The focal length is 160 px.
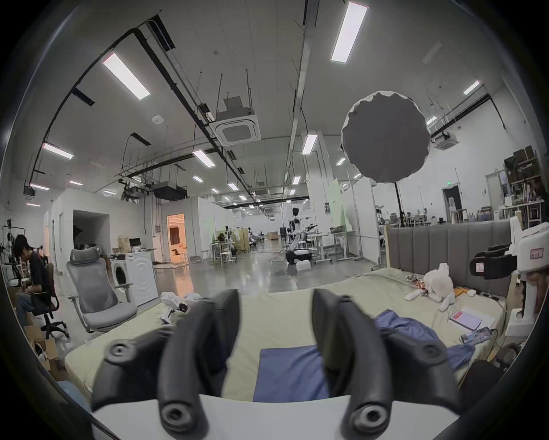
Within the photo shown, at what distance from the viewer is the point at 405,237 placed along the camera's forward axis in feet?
3.20

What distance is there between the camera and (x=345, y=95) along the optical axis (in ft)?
13.09

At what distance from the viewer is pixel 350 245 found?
417.9cm

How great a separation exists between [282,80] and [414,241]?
5.15 meters

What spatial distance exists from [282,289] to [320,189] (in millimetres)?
4752

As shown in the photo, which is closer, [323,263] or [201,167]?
[323,263]

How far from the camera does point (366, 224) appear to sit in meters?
3.07

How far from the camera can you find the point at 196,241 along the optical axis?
6.68 meters

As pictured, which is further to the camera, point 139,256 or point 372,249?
point 372,249

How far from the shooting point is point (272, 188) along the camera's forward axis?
27.766ft

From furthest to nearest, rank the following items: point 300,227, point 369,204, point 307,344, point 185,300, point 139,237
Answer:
point 139,237 → point 300,227 → point 369,204 → point 185,300 → point 307,344

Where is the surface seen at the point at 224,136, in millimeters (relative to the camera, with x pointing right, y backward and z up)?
(-1170, -3355, 1967)

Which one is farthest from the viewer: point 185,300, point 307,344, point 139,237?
point 139,237

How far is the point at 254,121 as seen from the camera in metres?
3.04

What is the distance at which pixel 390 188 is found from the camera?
835.4cm

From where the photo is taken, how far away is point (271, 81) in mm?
3631

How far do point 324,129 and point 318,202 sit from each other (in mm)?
3243

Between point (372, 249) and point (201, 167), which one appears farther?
point (201, 167)

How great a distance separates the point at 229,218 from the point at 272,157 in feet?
12.54

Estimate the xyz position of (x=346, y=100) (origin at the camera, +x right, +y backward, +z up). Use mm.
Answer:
(2458, -4233, 4114)

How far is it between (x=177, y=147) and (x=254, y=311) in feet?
24.10

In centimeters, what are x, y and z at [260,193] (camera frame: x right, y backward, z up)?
(-75.4, -844.5, 141.6)

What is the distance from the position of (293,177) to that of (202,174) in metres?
4.67
